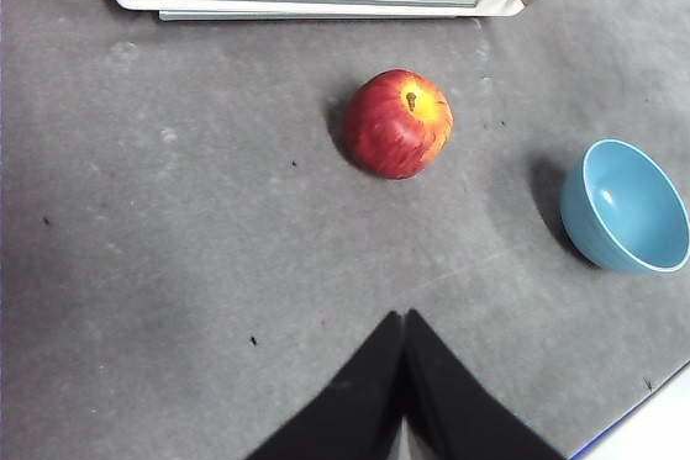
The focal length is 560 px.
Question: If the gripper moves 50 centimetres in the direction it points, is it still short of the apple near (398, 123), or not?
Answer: No.

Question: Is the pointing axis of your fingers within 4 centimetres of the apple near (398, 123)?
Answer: Yes.

